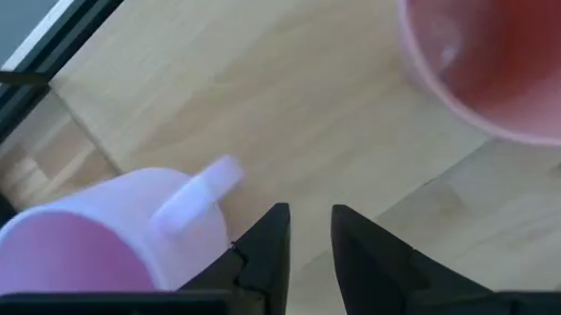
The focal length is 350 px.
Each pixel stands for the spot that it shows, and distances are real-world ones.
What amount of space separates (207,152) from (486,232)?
212 mm

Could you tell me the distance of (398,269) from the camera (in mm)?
65

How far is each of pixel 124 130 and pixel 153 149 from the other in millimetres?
23

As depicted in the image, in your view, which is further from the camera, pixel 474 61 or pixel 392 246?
pixel 474 61

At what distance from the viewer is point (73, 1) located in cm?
26.1

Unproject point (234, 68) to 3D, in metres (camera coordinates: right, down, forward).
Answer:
(-0.029, -0.057, 0.226)

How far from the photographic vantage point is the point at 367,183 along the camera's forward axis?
0.23m

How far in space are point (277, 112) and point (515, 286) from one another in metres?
0.22

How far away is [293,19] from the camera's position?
21.5cm

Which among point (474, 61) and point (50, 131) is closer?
point (474, 61)

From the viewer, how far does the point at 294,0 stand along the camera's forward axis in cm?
21.2

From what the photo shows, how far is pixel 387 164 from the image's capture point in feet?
0.74

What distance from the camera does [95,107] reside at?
0.784 ft

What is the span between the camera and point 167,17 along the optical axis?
22.3 cm

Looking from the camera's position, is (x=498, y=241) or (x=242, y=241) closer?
(x=242, y=241)

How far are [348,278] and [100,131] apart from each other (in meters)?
0.21

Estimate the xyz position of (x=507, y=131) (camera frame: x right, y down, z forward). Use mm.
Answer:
(68, -8, 105)
